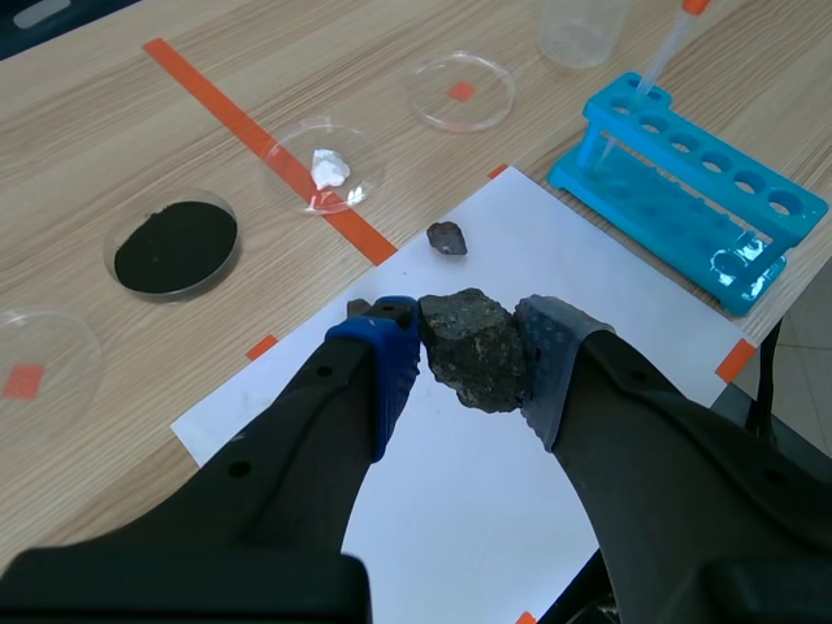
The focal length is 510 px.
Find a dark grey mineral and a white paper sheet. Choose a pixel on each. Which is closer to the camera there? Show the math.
Dark grey mineral: pixel (471, 346), depth ≈ 14.3 cm
White paper sheet: pixel (468, 482), depth ≈ 27.9 cm
Depths: 14.3 < 27.9
Answer: dark grey mineral
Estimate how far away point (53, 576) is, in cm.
5.2
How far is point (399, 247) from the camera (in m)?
0.354
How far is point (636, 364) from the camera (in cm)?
10.6
